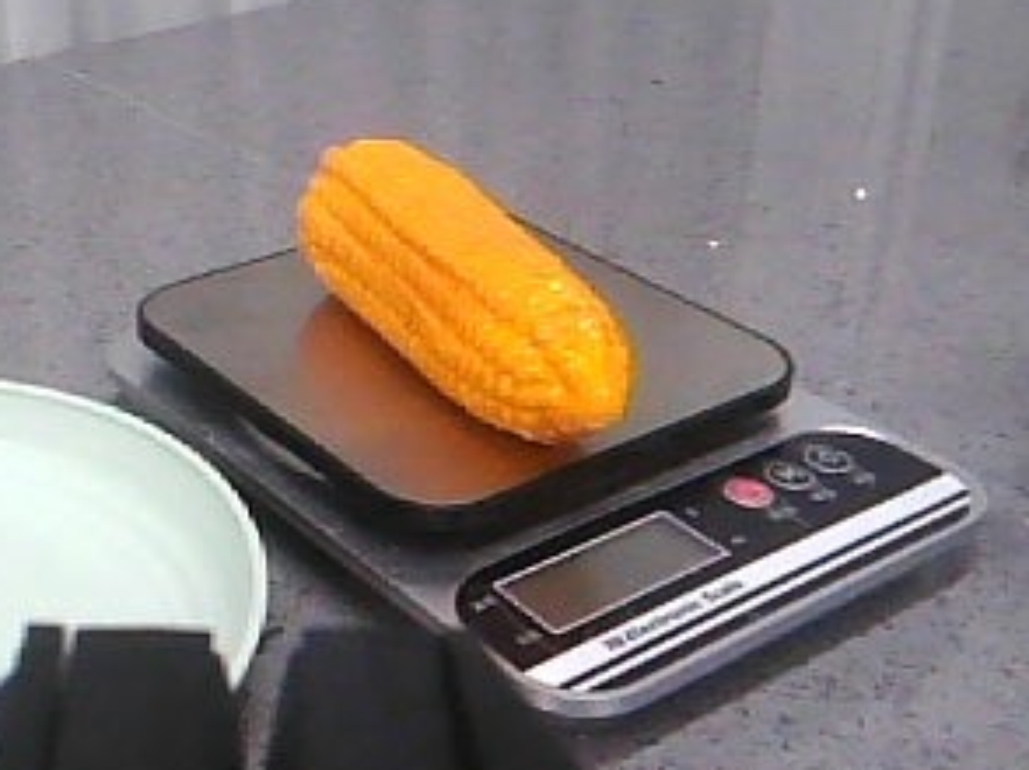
<question>Confirm or deny: the orange-yellow corn at column 404, row 236 is wider than 0.03 m. Yes or no?</question>
<answer>Yes</answer>
<question>What's the depth to the orange-yellow corn at column 404, row 236?</question>
<answer>Approximately 0.45 m</answer>
